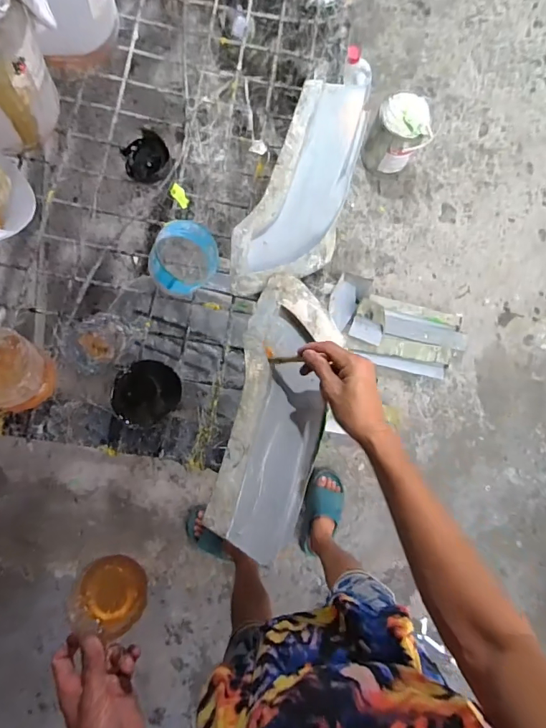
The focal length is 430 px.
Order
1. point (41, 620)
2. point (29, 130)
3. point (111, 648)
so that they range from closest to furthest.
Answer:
point (111, 648)
point (29, 130)
point (41, 620)

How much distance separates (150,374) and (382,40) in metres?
1.717

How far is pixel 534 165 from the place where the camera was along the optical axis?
5.200ft

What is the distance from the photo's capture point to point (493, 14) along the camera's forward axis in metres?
1.646

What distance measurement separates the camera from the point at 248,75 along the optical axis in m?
0.711

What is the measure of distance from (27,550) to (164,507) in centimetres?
42.7

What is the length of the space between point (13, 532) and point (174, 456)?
3.540ft

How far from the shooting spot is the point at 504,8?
1.655 meters

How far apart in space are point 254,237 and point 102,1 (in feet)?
1.256

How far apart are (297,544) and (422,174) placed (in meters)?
1.371

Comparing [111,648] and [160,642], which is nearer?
[111,648]

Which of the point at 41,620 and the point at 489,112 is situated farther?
the point at 489,112

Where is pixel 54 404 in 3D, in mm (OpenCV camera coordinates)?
(-287, 53, 563)

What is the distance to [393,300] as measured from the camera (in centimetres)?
142.4

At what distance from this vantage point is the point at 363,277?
4.685ft

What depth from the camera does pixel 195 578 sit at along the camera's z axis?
1367mm

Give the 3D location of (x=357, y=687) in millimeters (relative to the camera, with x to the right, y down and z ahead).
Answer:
(86, 327, 433)

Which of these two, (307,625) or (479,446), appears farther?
(479,446)

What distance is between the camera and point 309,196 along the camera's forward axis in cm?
63.9

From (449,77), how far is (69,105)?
4.960ft

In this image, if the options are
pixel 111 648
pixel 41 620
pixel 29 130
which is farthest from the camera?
pixel 41 620

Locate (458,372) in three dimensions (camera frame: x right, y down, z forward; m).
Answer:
(0.643, 0.031, 1.489)

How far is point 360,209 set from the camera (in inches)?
59.94
